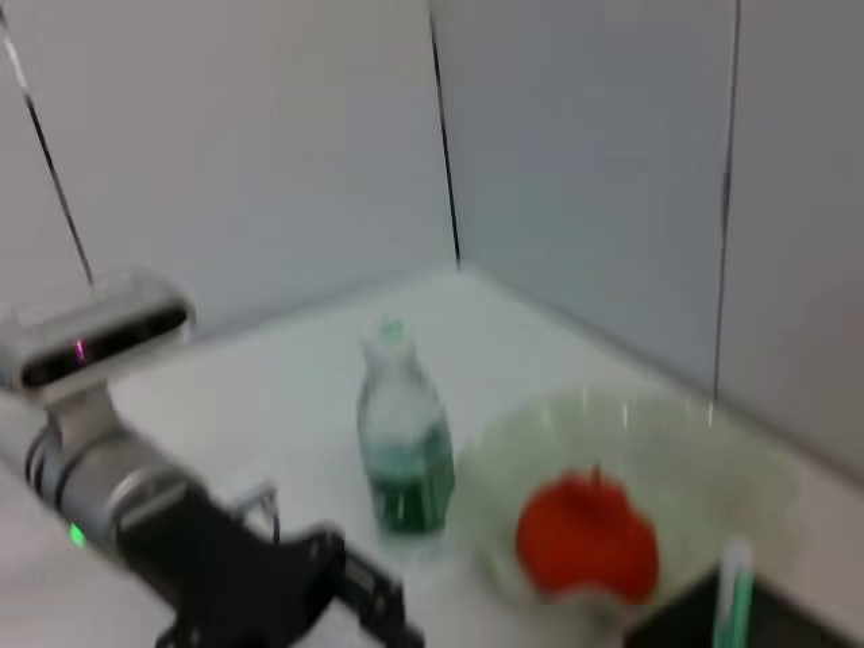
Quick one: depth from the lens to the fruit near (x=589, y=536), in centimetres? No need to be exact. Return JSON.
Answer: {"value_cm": 49}
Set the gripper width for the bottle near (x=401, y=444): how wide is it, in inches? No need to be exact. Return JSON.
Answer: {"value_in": 2}
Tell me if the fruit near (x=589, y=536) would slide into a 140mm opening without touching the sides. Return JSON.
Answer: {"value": true}
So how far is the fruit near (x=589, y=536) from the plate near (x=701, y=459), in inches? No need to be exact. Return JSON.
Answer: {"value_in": 5}
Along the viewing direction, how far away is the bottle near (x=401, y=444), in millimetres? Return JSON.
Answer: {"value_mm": 508}
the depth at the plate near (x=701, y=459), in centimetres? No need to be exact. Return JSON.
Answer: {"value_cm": 58}
